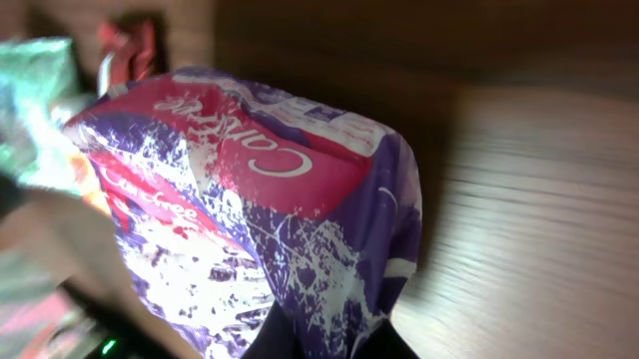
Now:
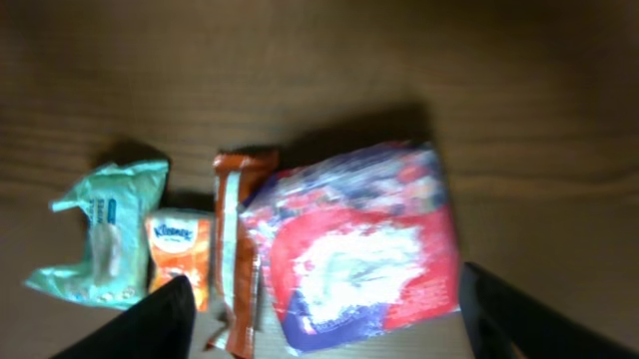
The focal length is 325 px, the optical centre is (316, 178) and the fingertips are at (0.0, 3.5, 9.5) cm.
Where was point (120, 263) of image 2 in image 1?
[43, 153]
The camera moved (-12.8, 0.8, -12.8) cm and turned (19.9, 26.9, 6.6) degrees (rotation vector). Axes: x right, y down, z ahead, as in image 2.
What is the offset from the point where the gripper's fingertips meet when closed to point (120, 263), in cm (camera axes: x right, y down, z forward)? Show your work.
Match in image 1: (43, 153)
Lens distortion: small
Corrected for the turn = (43, 153) rotated by (-19.9, -26.9, -6.6) degrees = (-502, 390)
Shift in x = -502 - 120 = -622 px
Pixels from centre = -502 - 316 = -818 px
Depth = (focal length * move right - pixels from centre * move ahead) / shift = (325 * (-12.8) - (-818) * (-12.8)) / (-622) = (-4160 - 10470.4) / (-622) = -14630.4 / (-622) = 23.5 cm
Right of the camera ≈ -14.3 cm
Down from the camera ≈ 6.3 cm
Offset = (right, down, depth) - fingertips = (-14.3, 6.3, 23.5) - (0.0, 3.5, 9.5) = (-14.3, 2.8, 14.0) cm
Would closing now pinch that exact spot? no
